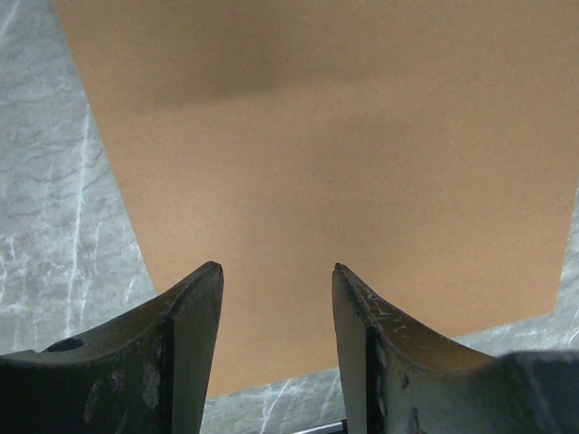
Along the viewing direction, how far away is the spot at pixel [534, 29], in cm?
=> 24 cm
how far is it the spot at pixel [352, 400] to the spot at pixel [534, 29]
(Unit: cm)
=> 25 cm
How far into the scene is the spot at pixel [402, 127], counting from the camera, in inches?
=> 10 in
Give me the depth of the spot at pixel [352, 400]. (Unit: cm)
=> 10 cm
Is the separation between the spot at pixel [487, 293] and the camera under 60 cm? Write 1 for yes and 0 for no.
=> 1
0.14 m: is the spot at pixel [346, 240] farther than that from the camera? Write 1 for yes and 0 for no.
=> 1
